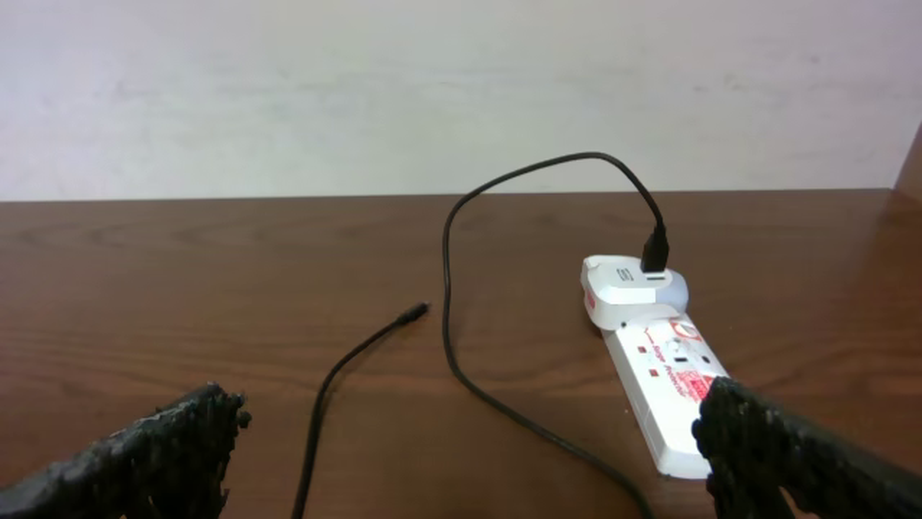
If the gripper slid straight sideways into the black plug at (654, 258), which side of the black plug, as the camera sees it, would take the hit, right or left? left
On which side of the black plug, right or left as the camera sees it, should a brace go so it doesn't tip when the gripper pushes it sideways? right
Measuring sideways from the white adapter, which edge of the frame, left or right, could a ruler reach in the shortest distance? right
